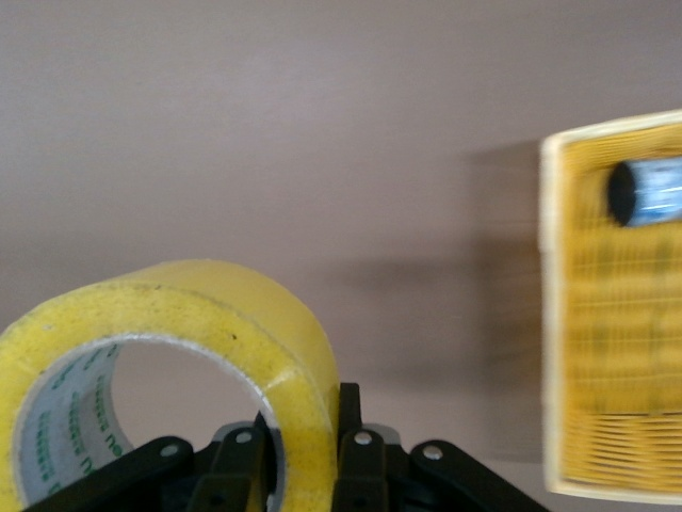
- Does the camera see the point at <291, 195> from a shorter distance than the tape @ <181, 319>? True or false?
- False
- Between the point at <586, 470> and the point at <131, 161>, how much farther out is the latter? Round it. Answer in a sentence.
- The point at <131, 161> is farther by 5 cm.
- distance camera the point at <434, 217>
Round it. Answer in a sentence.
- It's roughly 34 cm from the lens.
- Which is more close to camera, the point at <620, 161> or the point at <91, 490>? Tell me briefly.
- The point at <91, 490>, by the look of it.
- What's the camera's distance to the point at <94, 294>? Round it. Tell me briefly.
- Approximately 11 cm.
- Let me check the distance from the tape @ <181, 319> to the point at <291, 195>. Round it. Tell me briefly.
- About 25 cm apart.
